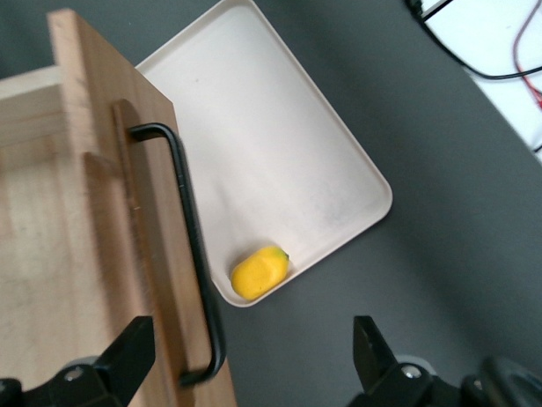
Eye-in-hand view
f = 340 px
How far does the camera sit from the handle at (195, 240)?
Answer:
7.8in or so.
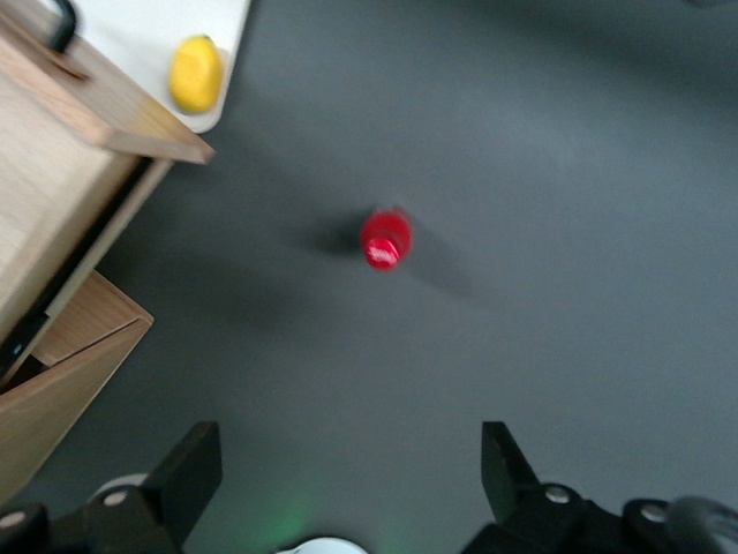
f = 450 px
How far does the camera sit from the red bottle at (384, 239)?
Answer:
15.3in or so.
